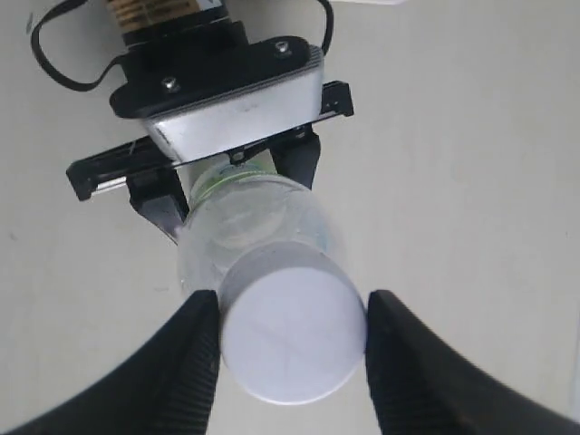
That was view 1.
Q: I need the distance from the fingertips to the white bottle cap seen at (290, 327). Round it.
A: 2cm
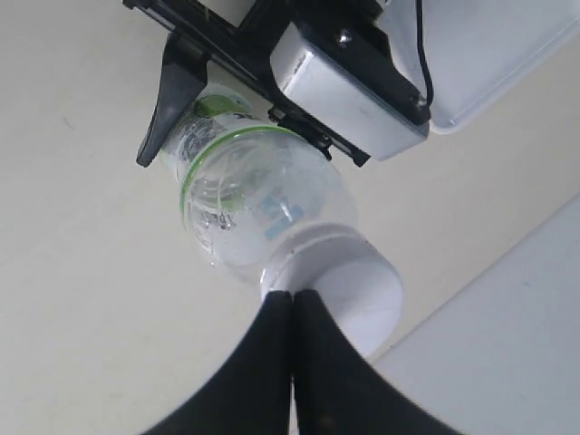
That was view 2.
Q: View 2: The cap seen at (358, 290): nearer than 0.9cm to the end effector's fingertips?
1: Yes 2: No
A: 2
